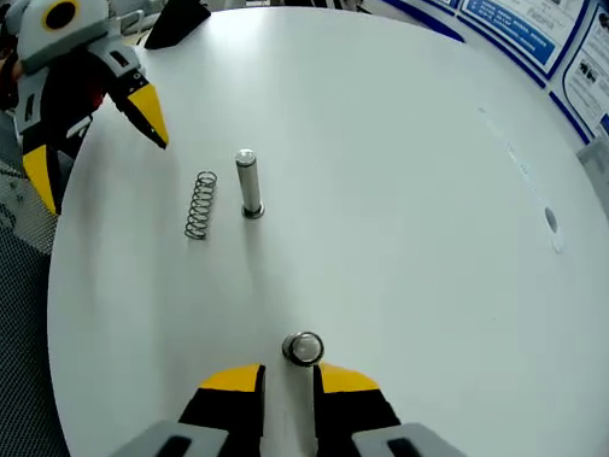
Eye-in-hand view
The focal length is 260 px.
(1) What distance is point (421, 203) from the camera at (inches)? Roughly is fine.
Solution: 8
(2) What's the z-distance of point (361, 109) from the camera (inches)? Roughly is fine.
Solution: 10
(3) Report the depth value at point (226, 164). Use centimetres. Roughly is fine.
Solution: 20
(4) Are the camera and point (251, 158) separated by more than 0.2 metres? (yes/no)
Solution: no
